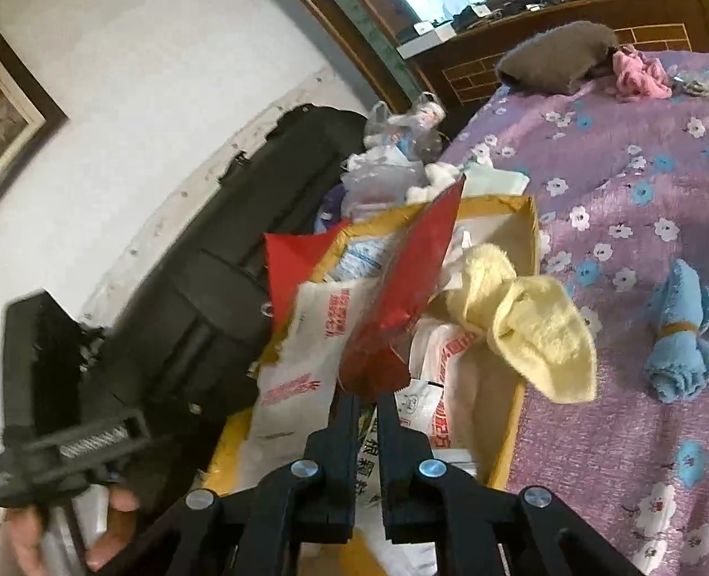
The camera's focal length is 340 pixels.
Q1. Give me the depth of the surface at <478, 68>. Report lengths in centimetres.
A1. 101.8 centimetres

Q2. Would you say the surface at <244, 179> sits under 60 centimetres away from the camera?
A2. no

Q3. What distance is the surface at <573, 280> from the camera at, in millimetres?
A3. 205 millimetres

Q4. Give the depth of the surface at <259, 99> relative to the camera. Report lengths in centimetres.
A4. 131.0 centimetres

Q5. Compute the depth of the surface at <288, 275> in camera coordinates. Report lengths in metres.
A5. 0.828 metres

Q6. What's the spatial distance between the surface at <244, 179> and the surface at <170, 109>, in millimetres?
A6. 470 millimetres

